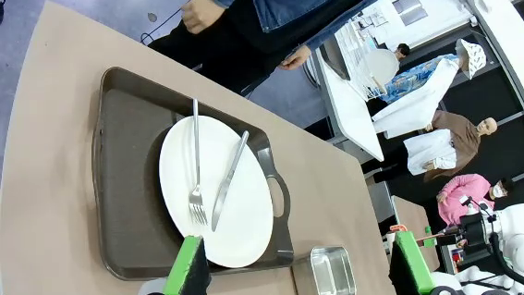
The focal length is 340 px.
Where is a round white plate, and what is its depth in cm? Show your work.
Pixel: (238, 240)
Edges: (180, 120), (251, 263)
Size in pixels = √((251 - 180)² + (263 - 120)²) = 160 px
True size ≈ 25.1 cm
Depth = focal length × true size / size in pixels = 340 × 25.1 / 160 = 53.3 cm
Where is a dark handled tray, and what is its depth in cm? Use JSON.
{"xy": [140, 239], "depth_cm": 38.4}
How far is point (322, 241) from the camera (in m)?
0.802
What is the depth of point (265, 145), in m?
0.696
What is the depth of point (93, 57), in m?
0.411
